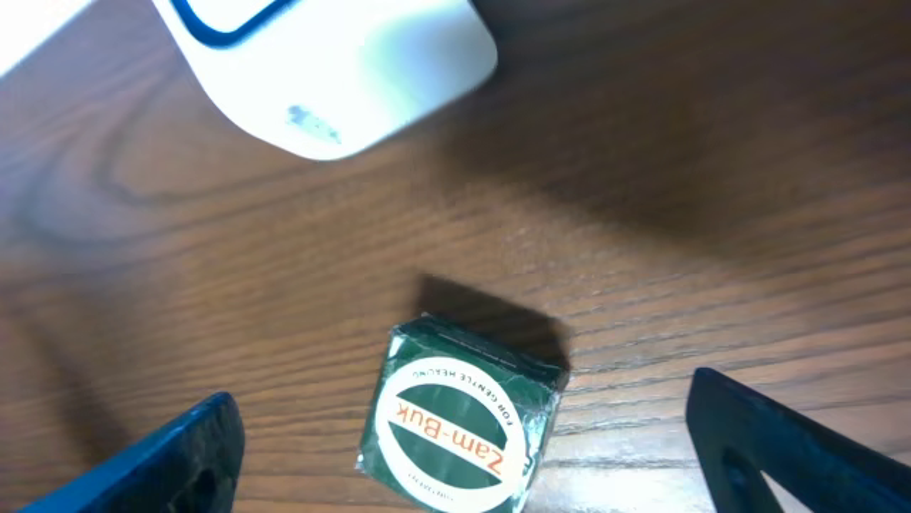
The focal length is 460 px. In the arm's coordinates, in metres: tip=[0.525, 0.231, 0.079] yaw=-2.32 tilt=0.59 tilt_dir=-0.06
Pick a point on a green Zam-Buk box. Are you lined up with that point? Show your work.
Green Zam-Buk box: pixel (466, 398)
Spot straight below the gripper: (531, 360)
Error right in the image ~ -0.020 m
Error up in the image ~ -0.013 m
Image right, in the arm's axes = (cos(yaw), sin(yaw)) = (cos(-2.32), sin(-2.32)) = (-0.681, -0.732)
Image up, in the arm's axes = (-sin(yaw), cos(yaw)) = (0.732, -0.681)
Move = error right * image right + error up * image up = -0.020 * (-0.681, -0.732) + (-0.013) * (0.732, -0.681) = (0.004, 0.023) m
Target = tip + move = (0.525, 0.231) + (0.004, 0.023) = (0.529, 0.254) m
Length of the move = sqrt(0.004**2 + 0.023**2) = 0.023 m
Lined up (within 0.02 m)? 0.023 >= 0.02, so no
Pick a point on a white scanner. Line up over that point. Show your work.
White scanner: pixel (323, 71)
Spot straight below the gripper: (531, 360)
Error right in the image ~ -0.055 m
Error up in the image ~ 0.091 m
Image right, in the arm's axes = (cos(yaw), sin(yaw)) = (cos(-2.32), sin(-2.32)) = (-0.681, -0.732)
Image up, in the arm's axes = (-sin(yaw), cos(yaw)) = (0.732, -0.681)
Move = error right * image right + error up * image up = -0.055 * (-0.681, -0.732) + 0.091 * (0.732, -0.681) = (0.104, -0.022) m
Target = tip + move = (0.525, 0.231) + (0.104, -0.022) = (0.629, 0.209) m
Length of the move = sqrt(0.104**2 + (-0.022)**2) = 0.106 m
Lined up to begin with (within 0.02 m)? 0.106 >= 0.02, so no
